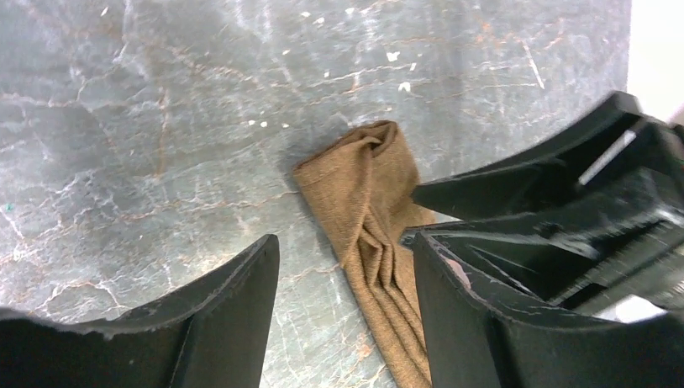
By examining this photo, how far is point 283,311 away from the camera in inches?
8.65

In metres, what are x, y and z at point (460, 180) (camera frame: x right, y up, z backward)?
(0.070, 0.008, -0.212)

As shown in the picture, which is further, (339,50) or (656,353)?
(339,50)

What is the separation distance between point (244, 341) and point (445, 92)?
0.884 feet

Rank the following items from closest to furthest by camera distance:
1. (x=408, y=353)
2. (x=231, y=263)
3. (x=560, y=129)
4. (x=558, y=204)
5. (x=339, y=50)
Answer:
(x=231, y=263)
(x=558, y=204)
(x=339, y=50)
(x=408, y=353)
(x=560, y=129)

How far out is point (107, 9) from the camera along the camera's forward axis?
6.21 inches

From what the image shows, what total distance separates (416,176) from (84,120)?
192 millimetres

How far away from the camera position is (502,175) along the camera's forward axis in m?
0.20

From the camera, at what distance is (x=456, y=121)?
319 millimetres

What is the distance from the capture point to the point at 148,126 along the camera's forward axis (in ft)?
0.56

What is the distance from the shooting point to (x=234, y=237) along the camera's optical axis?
0.20 m

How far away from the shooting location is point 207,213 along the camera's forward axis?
0.619 feet

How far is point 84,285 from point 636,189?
0.23 meters

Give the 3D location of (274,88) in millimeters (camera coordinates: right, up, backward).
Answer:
(-39, 60, -209)

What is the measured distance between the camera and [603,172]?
0.18 m

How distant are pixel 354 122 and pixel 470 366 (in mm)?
189

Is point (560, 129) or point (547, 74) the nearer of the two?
point (547, 74)

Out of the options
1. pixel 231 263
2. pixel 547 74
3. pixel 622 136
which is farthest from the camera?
pixel 547 74

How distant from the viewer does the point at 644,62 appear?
63.8 cm

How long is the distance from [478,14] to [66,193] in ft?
1.12

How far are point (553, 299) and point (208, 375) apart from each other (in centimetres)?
15.8

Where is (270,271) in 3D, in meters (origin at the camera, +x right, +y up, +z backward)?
(-0.026, -0.028, -0.131)

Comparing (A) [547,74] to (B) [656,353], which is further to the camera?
(A) [547,74]
